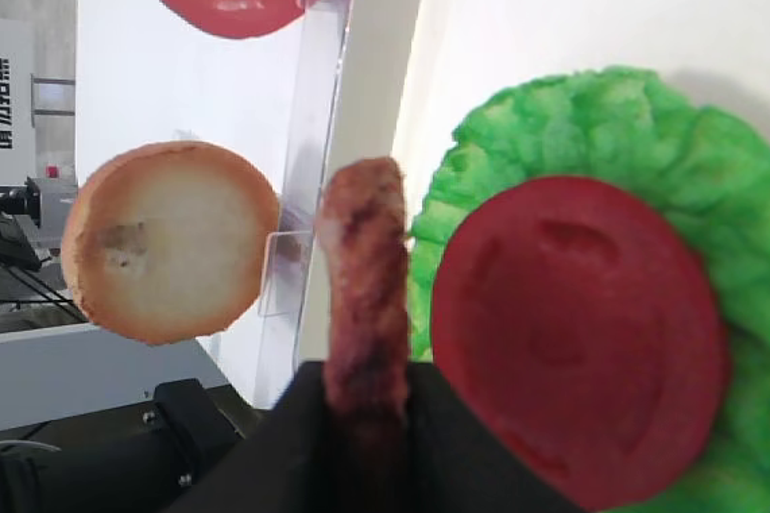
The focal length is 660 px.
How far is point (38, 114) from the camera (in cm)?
294.0
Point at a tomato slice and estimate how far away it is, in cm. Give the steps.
Pixel: (577, 327)
Endpoints: (474, 212), (697, 454)
Apparent size = √((697 - 474)² + (454 - 212)²) = 329 px
Actual size ≈ 7.7 cm
Distance = focal length × actual size / apparent size = 660 × 7.7 / 329 = 15.4 cm
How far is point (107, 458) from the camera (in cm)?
43.2
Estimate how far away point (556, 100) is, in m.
0.164
